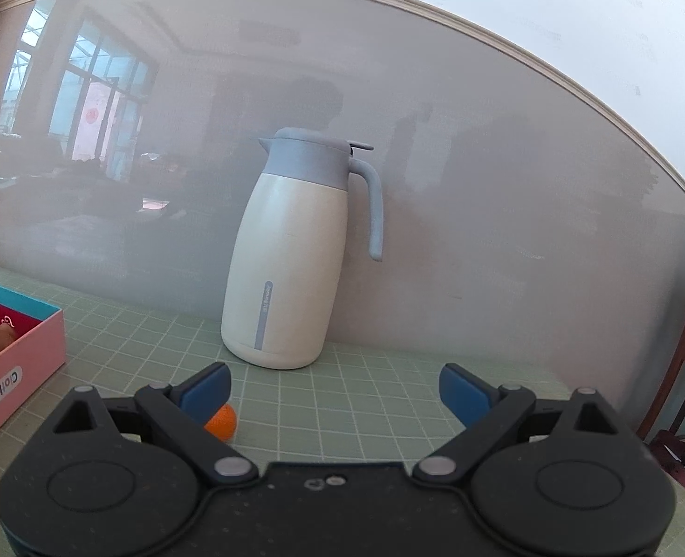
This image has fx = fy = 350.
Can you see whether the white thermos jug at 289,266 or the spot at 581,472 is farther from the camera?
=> the white thermos jug at 289,266
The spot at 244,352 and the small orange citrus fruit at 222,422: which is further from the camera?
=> the spot at 244,352
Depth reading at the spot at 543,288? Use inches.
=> approximately 21.5 in
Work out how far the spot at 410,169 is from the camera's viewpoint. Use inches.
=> approximately 18.5 in
